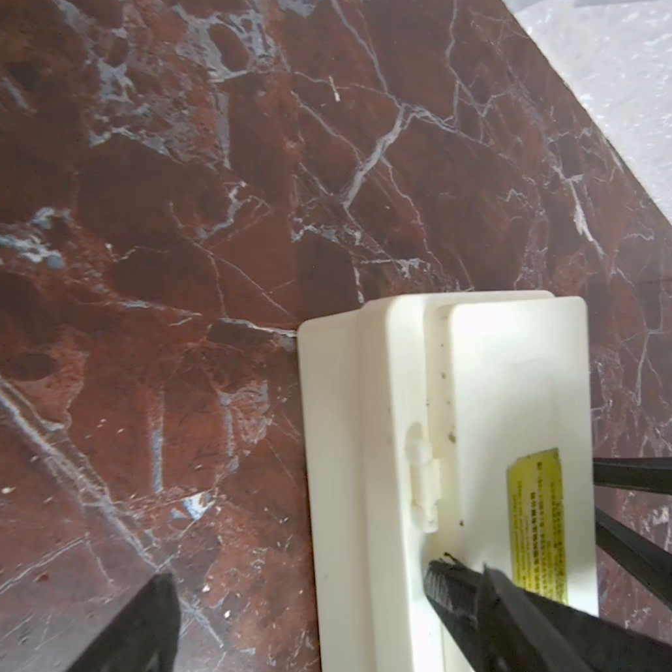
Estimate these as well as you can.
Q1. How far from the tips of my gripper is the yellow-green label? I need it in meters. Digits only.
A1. 0.102

